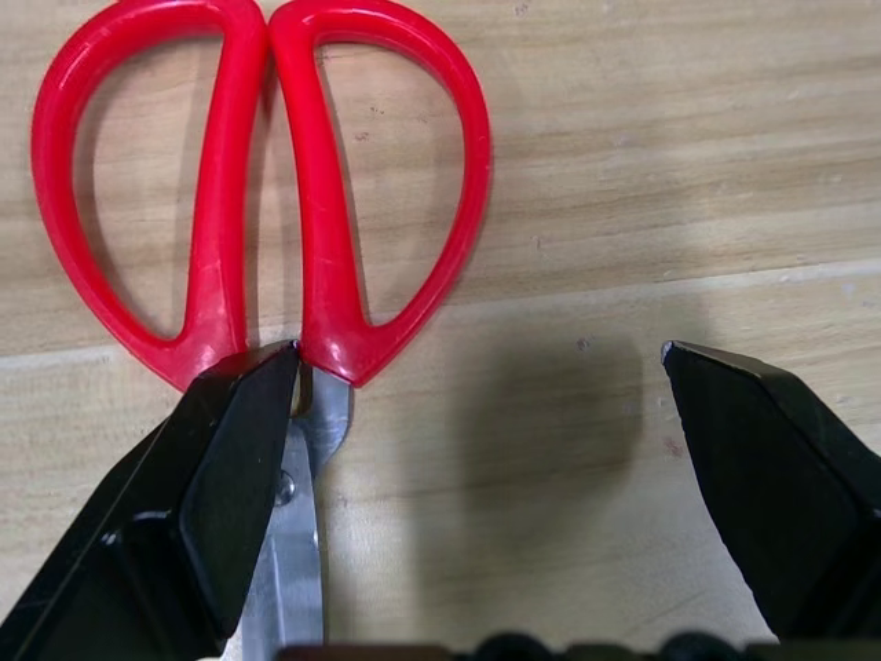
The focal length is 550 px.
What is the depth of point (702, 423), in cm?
9.2
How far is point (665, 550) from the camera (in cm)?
10.9
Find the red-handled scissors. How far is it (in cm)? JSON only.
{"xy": [340, 343], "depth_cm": 10.4}
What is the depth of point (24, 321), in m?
0.108
